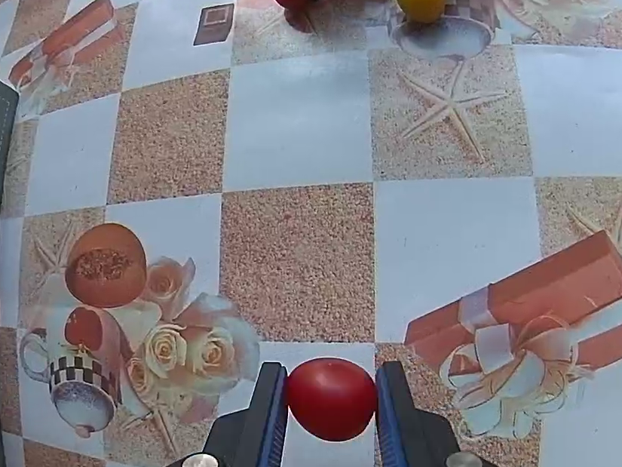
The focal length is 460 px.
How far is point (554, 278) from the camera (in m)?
0.163
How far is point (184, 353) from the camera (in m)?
0.191
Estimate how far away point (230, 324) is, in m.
0.188
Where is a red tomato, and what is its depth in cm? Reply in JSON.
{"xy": [329, 394], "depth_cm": 11.0}
